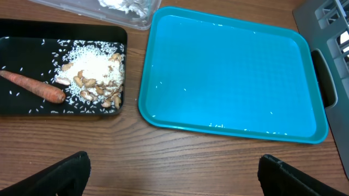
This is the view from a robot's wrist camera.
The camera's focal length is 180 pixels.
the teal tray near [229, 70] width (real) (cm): 41
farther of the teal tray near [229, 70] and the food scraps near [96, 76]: teal tray
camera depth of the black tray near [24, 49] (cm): 35
